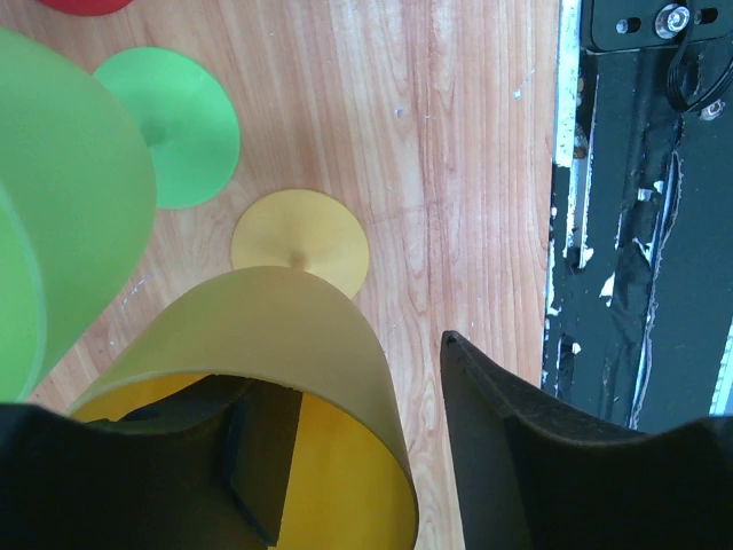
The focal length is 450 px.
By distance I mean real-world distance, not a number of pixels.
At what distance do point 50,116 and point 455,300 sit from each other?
21.3 centimetres

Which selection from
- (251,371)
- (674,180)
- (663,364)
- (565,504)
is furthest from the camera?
(663,364)

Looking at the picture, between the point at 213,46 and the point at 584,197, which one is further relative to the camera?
the point at 584,197

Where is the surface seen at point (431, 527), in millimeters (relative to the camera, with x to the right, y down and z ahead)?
(44, 191, 341)

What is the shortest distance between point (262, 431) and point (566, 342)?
23.2 cm

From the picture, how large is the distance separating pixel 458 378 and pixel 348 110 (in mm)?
152

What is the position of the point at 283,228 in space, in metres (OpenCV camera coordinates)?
(-0.048, -0.027, 0.238)

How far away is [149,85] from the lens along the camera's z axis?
204mm

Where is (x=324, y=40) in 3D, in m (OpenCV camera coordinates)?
(-0.022, -0.109, 0.203)

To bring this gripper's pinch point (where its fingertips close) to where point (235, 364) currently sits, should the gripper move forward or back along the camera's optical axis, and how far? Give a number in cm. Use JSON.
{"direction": "back", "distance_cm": 6.4}

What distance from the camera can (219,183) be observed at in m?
0.23

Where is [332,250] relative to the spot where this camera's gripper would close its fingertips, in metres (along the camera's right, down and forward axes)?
(-0.022, -0.034, 0.095)

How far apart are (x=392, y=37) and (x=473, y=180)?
0.260 feet

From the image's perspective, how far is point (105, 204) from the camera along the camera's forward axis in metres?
0.09

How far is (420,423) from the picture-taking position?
0.30 m

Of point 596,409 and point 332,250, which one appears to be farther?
point 596,409

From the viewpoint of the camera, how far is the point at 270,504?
0.10 metres

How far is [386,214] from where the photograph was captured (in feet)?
0.78

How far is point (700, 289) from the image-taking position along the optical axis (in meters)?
0.26

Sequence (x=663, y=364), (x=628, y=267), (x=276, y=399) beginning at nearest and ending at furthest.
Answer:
(x=276, y=399), (x=628, y=267), (x=663, y=364)

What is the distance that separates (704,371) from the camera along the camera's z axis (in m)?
0.29

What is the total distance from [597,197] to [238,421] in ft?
0.75

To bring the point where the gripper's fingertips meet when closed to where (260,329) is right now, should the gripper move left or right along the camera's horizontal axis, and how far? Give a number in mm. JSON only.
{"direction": "left", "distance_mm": 24}

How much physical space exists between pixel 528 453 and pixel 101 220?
8.9cm

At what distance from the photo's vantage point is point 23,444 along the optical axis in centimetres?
3.5

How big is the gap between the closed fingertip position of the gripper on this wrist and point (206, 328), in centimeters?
6.4

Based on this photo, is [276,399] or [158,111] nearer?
[276,399]
